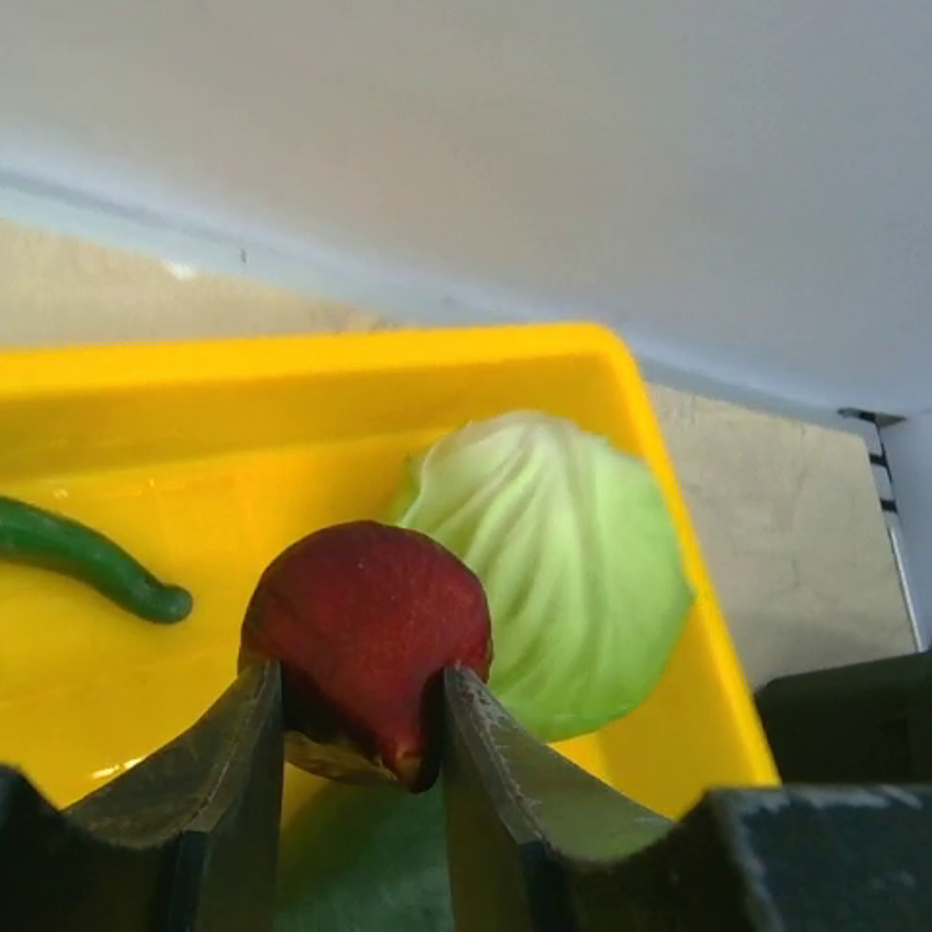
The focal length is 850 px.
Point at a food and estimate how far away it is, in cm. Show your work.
Position in the image: (366, 616)
Edges: (303, 767), (419, 534)
Size in pixels = √((419 - 303)² + (767 - 534)²) = 260 px
Actual size ≈ 4.5 cm
Depth = focal length · actual size / size in pixels = 850 · 4.5 / 260 = 14.7 cm
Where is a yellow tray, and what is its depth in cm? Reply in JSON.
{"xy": [210, 447], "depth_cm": 25.9}
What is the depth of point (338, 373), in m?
0.237
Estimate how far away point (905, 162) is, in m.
0.292
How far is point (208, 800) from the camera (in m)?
0.081
